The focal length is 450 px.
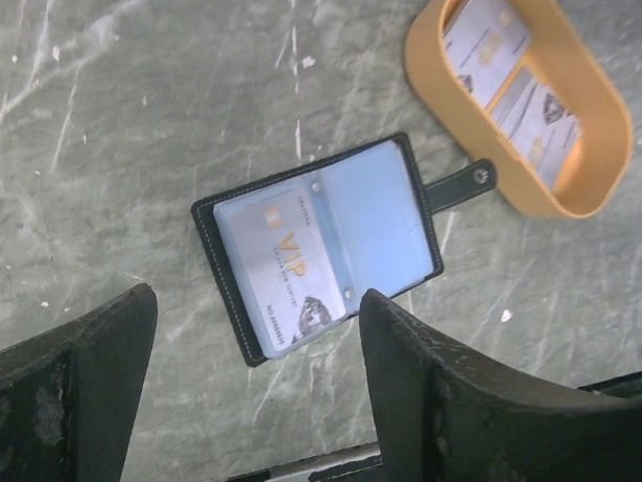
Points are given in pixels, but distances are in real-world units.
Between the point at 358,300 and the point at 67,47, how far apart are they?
0.728ft

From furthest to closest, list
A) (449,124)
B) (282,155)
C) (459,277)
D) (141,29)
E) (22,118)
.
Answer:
(459,277) → (449,124) → (282,155) → (141,29) → (22,118)

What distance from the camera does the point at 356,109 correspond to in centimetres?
30.2

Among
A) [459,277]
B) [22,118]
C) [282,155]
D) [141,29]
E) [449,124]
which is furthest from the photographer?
[459,277]

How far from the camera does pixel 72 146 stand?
0.739ft

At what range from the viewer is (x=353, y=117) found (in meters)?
0.301

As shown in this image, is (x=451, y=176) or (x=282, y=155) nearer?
(x=282, y=155)

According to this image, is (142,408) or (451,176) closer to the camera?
(142,408)

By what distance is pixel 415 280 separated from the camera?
12.41 inches

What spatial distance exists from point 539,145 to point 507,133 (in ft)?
0.105

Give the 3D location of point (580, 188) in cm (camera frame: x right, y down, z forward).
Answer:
(20.0, -4.0, 36.9)

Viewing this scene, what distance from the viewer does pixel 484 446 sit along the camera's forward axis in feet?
0.210

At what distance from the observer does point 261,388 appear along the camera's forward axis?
278 mm

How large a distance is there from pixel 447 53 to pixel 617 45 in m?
0.214

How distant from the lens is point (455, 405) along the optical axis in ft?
0.242

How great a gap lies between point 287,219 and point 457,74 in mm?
153

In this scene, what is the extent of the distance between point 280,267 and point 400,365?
0.170 m

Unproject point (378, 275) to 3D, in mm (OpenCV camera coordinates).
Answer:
(37, 23, 301)

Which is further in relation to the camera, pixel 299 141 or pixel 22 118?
pixel 299 141

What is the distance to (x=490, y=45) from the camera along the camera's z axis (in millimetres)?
321

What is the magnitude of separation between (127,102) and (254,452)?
22.1 centimetres

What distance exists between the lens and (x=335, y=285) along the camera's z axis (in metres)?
0.286

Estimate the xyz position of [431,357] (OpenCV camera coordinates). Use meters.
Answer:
(0.021, 0.023, 0.090)
